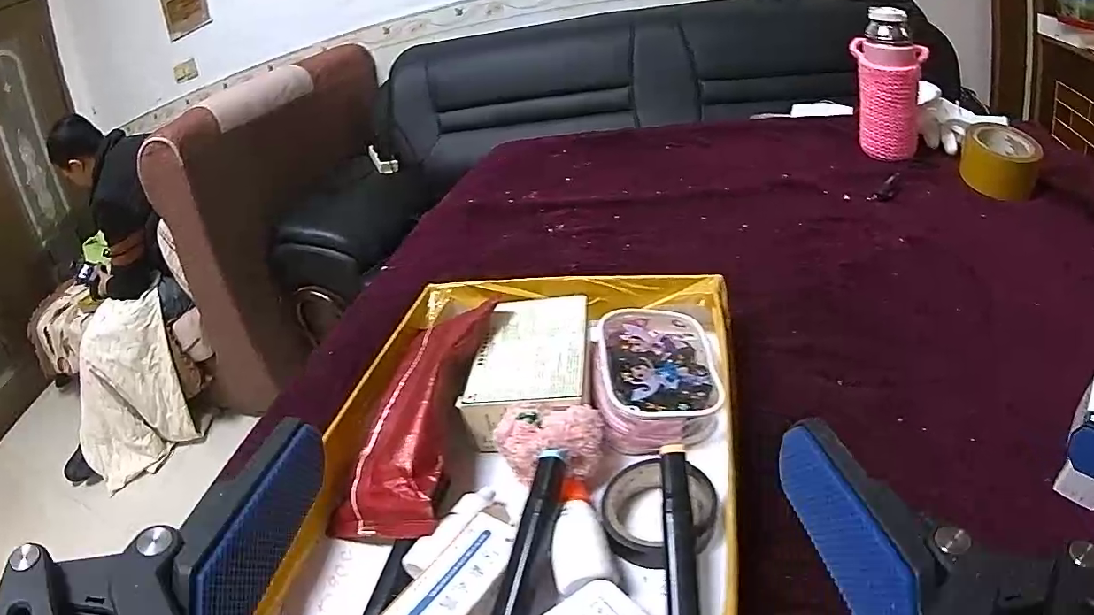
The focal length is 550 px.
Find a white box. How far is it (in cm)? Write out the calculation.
Position in the image: (530, 359)
Endpoints: (469, 373), (586, 373)
Size in the image = 586 − 469 = 117 px
Physical size ≈ 7.0 cm
Distance = focal length × physical size ÷ size in the image = 550 × 7.0 ÷ 117 = 32.9 cm
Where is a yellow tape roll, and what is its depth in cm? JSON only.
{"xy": [999, 160], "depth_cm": 43.5}
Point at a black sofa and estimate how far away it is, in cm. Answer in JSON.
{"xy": [627, 67], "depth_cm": 149.7}
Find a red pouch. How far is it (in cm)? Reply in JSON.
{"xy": [406, 430], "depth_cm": 27.6}
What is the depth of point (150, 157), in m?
1.04
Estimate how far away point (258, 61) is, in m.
1.93
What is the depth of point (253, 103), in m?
1.26
